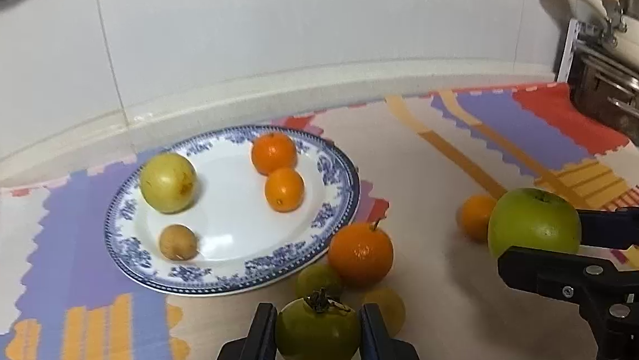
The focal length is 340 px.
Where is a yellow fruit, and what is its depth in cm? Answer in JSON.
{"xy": [168, 183], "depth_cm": 24.5}
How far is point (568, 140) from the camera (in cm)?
37.4
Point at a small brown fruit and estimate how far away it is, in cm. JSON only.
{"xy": [177, 242], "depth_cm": 22.0}
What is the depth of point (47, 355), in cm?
16.9
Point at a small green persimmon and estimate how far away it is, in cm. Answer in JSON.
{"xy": [318, 336], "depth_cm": 10.0}
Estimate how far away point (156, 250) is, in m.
0.234
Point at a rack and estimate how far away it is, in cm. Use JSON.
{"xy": [566, 51], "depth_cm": 43.5}
